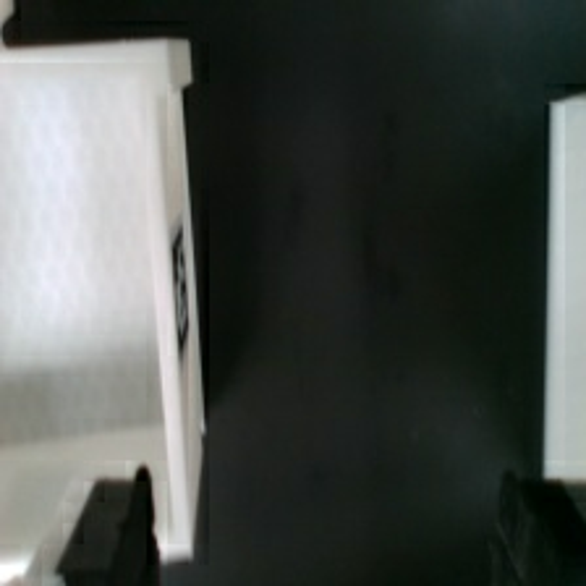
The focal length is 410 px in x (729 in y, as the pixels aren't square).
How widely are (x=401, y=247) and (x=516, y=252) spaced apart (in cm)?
4.8

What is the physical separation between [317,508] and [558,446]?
108 millimetres

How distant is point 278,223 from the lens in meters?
0.153

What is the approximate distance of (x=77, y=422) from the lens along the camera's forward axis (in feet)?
0.517

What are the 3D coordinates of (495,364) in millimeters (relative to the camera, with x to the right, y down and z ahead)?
(83, 18, 173)

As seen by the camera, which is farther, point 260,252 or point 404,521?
point 404,521

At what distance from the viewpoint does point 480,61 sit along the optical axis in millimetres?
152

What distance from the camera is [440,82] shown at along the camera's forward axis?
151 millimetres

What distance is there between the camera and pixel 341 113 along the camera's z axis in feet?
0.490

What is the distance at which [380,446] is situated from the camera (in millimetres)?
173

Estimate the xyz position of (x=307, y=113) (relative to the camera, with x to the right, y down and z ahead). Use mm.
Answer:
(4, -35, 148)

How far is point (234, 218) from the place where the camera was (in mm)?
151

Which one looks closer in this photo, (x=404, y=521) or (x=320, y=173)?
(x=320, y=173)

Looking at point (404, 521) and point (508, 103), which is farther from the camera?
point (404, 521)

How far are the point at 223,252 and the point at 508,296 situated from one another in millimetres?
115

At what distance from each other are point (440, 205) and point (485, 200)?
18mm

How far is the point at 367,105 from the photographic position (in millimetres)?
150

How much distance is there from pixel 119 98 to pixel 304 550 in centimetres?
12.3

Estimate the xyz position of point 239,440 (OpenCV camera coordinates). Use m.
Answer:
(-0.023, 0.034, 0.165)

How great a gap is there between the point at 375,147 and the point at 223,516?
0.337ft

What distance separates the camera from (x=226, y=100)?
0.144 m
